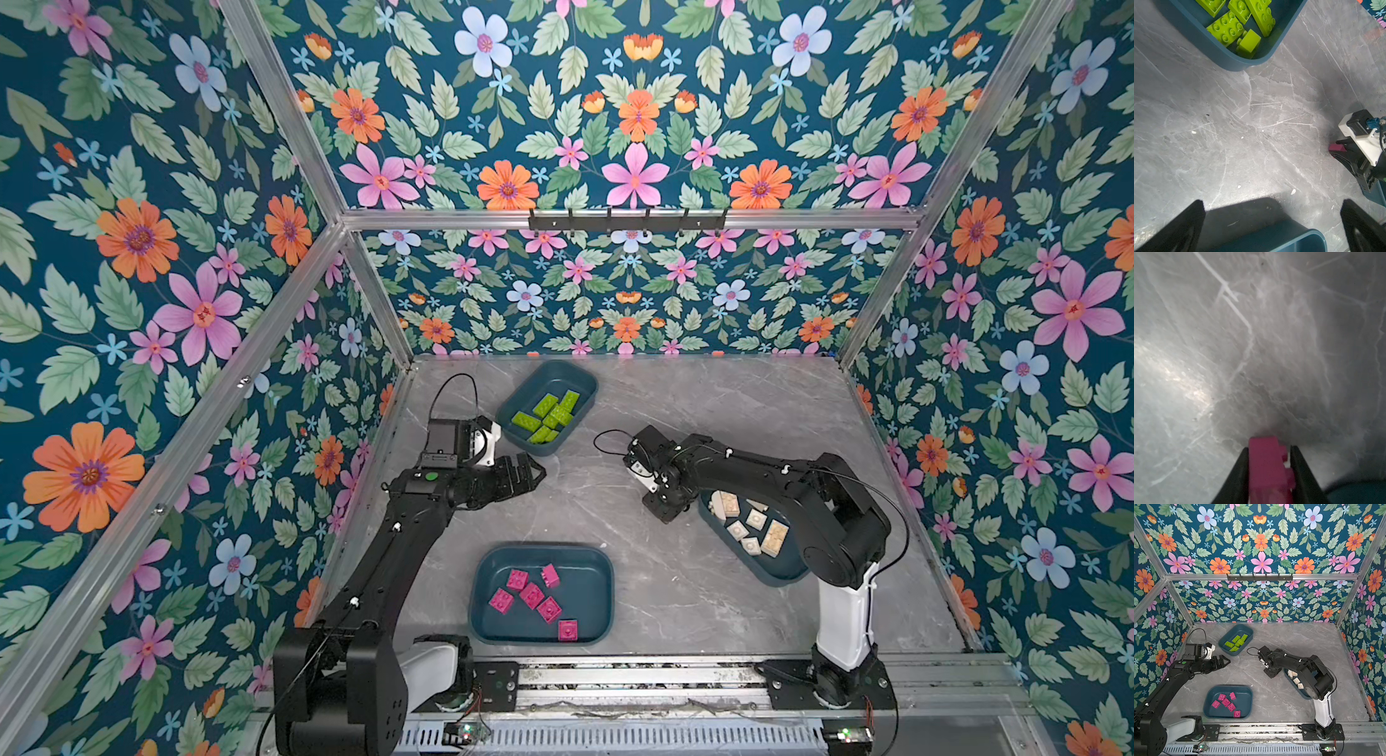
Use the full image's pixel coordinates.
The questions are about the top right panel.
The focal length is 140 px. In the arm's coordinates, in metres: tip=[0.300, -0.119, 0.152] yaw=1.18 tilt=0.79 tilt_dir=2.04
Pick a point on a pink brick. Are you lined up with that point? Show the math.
Pink brick: pixel (1335, 148)
Going straight down, the gripper lands at: (1221, 172)
Offset right in the picture ≈ 0.260 m
Offset up in the picture ≈ 0.028 m
Picture right, in the arm's axes = (cos(yaw), sin(yaw)) = (cos(1.18), sin(1.18)) = (0.381, 0.925)
Picture up, in the arm's axes = (-sin(yaw), cos(yaw)) = (-0.925, 0.381)
Move = offset right × picture right + offset up × picture up = 0.260 × (0.381, 0.925) + 0.028 × (-0.925, 0.381) = (0.073, 0.251) m
Target = tip + move = (0.300, -0.119) + (0.073, 0.251) = (0.373, 0.132) m
Distance to move = √(0.073² + 0.251²) = 0.261 m
Lined up (within 0.02 m)? 0.261 ≥ 0.02, so no
